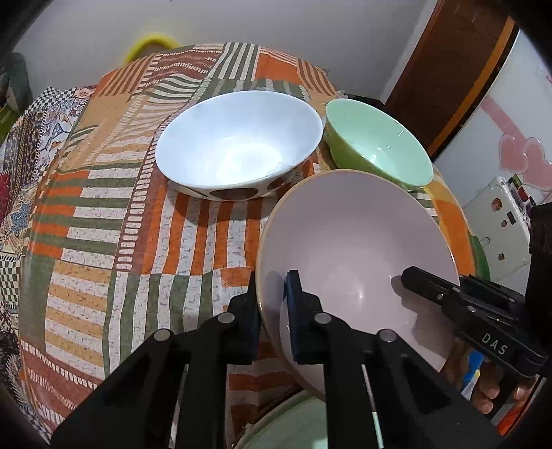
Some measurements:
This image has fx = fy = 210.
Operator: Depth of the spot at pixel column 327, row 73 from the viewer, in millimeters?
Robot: Around 1399 millimeters.
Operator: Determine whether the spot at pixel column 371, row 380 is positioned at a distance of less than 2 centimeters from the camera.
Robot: No
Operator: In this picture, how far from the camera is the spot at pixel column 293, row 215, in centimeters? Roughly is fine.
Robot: Roughly 13 centimeters from the viewpoint.
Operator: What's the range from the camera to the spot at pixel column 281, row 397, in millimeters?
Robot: I'd estimate 104 millimeters.
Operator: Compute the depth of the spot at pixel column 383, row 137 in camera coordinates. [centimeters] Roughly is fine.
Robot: Approximately 24 centimeters.
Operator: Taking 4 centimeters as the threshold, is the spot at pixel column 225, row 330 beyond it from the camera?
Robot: Yes
